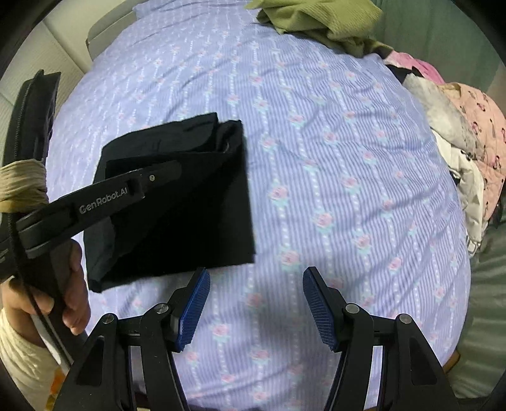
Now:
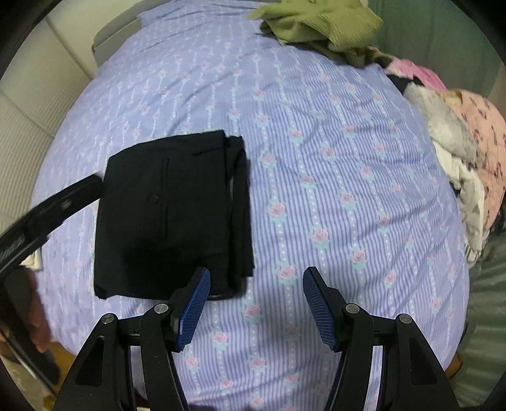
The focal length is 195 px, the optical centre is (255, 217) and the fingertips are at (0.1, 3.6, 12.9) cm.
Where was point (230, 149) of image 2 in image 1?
[228, 133]
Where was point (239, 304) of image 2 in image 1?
[240, 293]
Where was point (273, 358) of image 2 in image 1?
[276, 350]
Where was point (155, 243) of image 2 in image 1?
[151, 232]
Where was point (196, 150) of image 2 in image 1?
[192, 135]
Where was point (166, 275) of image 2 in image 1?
[162, 264]
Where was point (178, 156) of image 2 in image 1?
[173, 142]
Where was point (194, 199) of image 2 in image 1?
[191, 184]
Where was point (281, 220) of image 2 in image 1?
[283, 203]
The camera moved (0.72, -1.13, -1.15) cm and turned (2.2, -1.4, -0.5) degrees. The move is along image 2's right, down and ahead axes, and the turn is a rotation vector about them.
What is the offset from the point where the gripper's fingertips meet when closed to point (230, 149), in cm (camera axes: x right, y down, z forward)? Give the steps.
In image 1: (228, 133)
Lens distortion: small
Corrected for the turn = (228, 133) rotated by (-2.2, 1.4, 0.5) degrees = (234, 142)
Disparity in y = 142 - 149 = -7 px, too small to triangulate
Depth by eye ≈ 28.8 cm
Right of the camera ≈ -3.9 cm
Down from the camera ≈ -10.5 cm
From the fingertips = (right, down, depth) - fingertips = (-3.9, -10.5, 28.8) - (0.1, 3.6, 12.9) = (-4.0, -14.1, 15.9) cm
Would the fingertips close on that exact spot? no
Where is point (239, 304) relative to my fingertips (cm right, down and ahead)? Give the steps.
In image 1: (240, 293)
Lens distortion: small
Corrected for the turn = (240, 293) rotated by (-2.2, 1.4, 0.5) degrees = (244, 302)
Disparity in x = 244 - 239 = 5 px, too small to triangulate
Depth by eye ≈ 24.1 cm
Right of the camera ≈ -2.0 cm
Down from the camera ≈ 11.7 cm
From the fingertips = (right, down, depth) - fingertips = (-2.0, 11.7, 24.1) - (0.1, 3.6, 12.9) = (-2.1, 8.1, 11.2) cm
Would the fingertips close on that exact spot? no
